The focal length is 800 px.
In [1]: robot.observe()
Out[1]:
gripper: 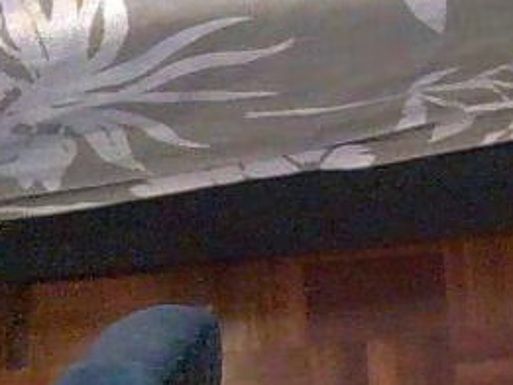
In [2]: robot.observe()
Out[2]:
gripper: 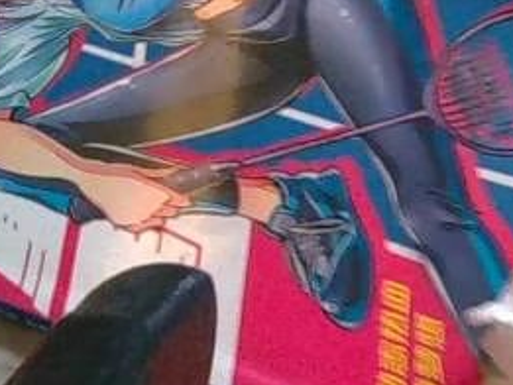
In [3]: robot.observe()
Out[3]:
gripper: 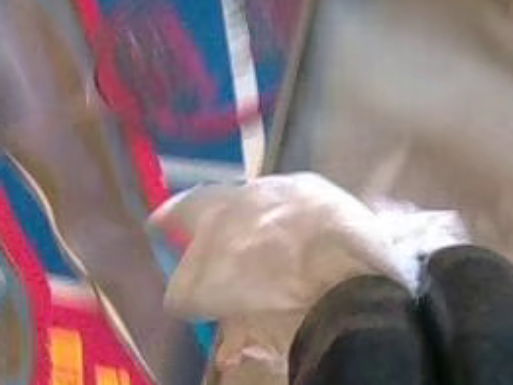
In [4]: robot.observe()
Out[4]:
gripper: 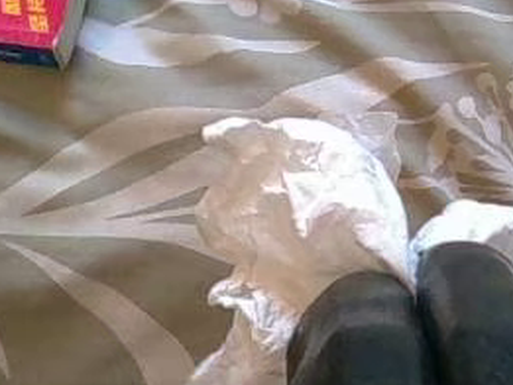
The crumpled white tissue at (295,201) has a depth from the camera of 0.11 meters.
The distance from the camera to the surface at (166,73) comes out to 0.27 meters.
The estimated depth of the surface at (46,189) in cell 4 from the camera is 0.27 meters.
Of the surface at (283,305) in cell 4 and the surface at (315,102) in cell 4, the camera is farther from the surface at (315,102) in cell 4.
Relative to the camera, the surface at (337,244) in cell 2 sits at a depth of 0.18 meters.
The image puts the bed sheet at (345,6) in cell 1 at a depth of 0.35 meters.
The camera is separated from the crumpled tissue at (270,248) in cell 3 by 0.13 meters.
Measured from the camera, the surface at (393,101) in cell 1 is 0.41 meters away.
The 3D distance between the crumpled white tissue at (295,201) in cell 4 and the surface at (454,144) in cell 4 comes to 0.16 meters.
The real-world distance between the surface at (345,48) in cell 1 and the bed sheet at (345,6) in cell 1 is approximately 0.02 meters.
